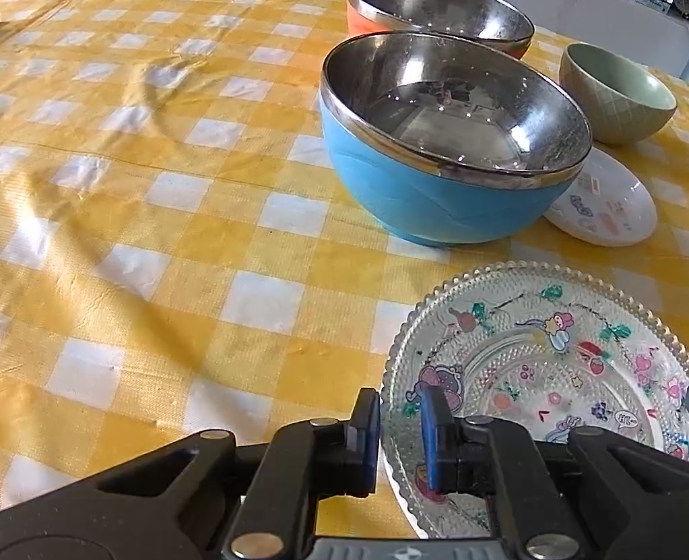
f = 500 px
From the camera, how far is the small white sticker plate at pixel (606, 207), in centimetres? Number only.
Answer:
26.6
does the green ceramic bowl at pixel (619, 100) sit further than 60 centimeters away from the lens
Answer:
Nope
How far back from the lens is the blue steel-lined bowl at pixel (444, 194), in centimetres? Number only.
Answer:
17.3
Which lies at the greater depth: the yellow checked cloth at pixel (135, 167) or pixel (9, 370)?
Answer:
yellow checked cloth at pixel (135, 167)
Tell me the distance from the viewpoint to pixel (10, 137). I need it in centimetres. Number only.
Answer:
25.1
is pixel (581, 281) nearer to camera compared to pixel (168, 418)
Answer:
Nope
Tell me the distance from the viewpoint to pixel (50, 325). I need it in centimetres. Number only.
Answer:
17.8
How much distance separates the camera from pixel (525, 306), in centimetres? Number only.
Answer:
19.8
